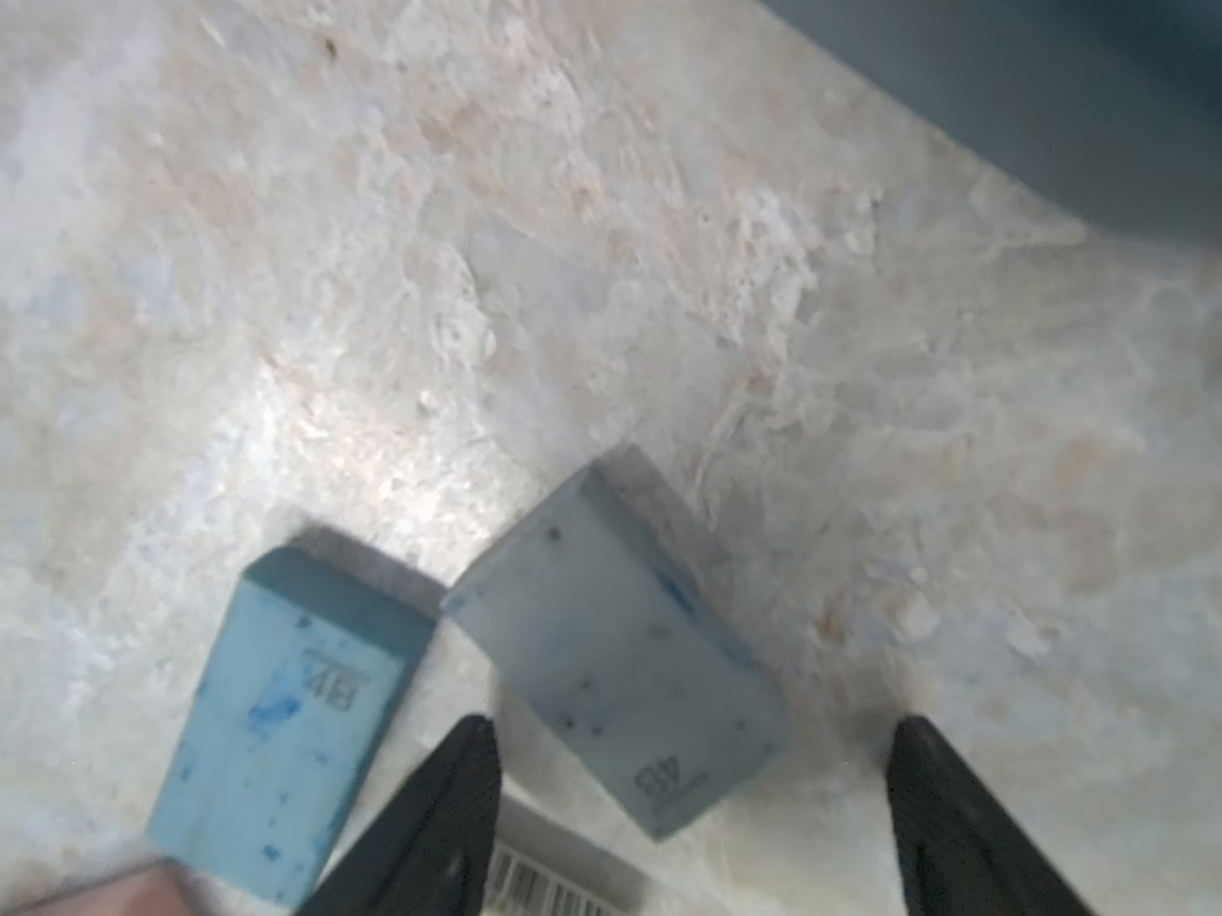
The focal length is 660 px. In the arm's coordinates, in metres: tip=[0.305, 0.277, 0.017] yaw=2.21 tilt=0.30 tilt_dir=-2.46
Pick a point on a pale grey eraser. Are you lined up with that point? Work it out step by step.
Pale grey eraser: at (626, 666)
Spot straight below the gripper: (702, 754)
Offset right in the image ~ -0.010 m
Offset up in the image ~ 0.017 m
Image right, in the arm's axes = (cos(yaw), sin(yaw)) = (cos(2.21), sin(2.21)) = (-0.597, 0.803)
Image up, in the arm's axes = (-sin(yaw), cos(yaw)) = (-0.803, -0.597)
Move = offset right * image right + offset up * image up = -0.010 * (-0.597, 0.803) + 0.017 * (-0.803, -0.597) = (-0.008, -0.018) m
New position = tip + move = (0.305, 0.277) + (-0.008, -0.018) = (0.297, 0.259) m
Length of the move = sqrt((-0.008)**2 + (-0.018)**2) = 0.01970 m
Lined up (within 0.02 m)? 0.01970 < 0.02, so yes
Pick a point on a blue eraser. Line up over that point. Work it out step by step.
Blue eraser: at (280, 736)
Spot straight below the gripper: (702, 754)
Offset right in the image ~ -0.058 m
Offset up in the image ~ 0.006 m
Image right, in the arm's axes = (cos(yaw), sin(yaw)) = (cos(2.21), sin(2.21)) = (-0.597, 0.803)
Image up, in the arm's axes = (-sin(yaw), cos(yaw)) = (-0.803, -0.597)
Move = offset right * image right + offset up * image up = -0.058 * (-0.597, 0.803) + 0.006 * (-0.803, -0.597) = (0.030, -0.050) m
New position = tip + move = (0.305, 0.277) + (0.030, -0.050) = (0.335, 0.227) m
Length of the move = sqrt(0.030**2 + (-0.050)**2) = 0.058 m
Lined up before the move (within 0.02 m)? 0.058 >= 0.02, so no
